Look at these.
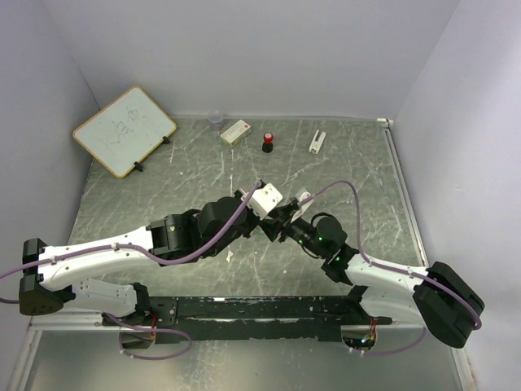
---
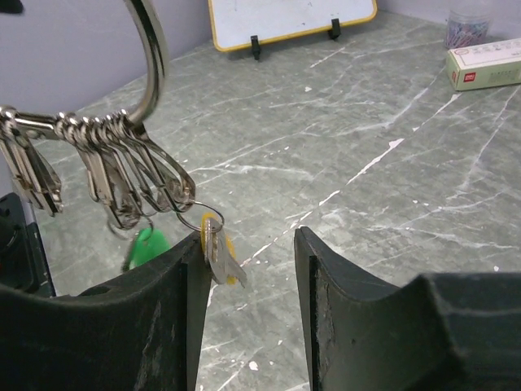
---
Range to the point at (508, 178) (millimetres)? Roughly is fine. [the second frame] 331
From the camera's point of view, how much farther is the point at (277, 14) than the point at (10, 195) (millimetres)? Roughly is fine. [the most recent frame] 114
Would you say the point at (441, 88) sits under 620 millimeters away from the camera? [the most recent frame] yes
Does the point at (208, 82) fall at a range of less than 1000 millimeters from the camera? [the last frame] yes
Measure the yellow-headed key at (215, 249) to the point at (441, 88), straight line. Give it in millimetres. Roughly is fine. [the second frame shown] 441
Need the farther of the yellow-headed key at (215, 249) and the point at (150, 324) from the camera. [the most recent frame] yellow-headed key at (215, 249)
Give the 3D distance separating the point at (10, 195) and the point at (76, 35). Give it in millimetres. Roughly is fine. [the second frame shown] 307
